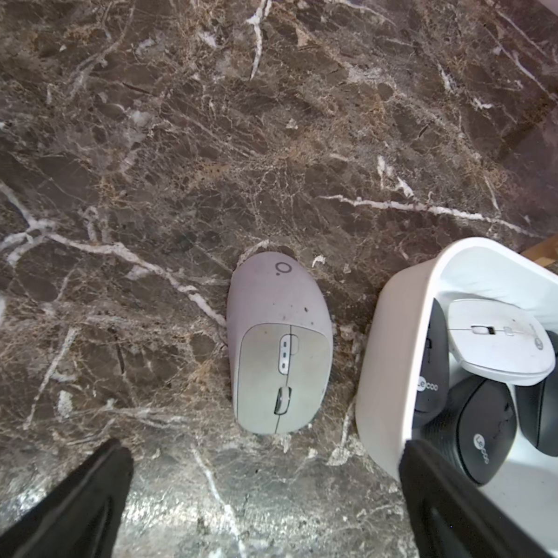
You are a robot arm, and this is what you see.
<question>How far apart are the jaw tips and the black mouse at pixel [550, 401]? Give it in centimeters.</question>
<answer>28.7</answer>
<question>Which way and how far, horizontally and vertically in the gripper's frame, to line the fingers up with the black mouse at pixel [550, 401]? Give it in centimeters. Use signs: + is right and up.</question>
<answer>[23.4, -11.2]</answer>
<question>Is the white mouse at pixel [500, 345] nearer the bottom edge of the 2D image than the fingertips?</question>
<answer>no</answer>
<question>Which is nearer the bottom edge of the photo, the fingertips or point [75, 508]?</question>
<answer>point [75, 508]</answer>
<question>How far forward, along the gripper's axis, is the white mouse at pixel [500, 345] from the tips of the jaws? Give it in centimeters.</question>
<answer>12.5</answer>
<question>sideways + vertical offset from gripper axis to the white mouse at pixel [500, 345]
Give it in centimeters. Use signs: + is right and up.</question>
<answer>[17.7, -6.0]</answer>
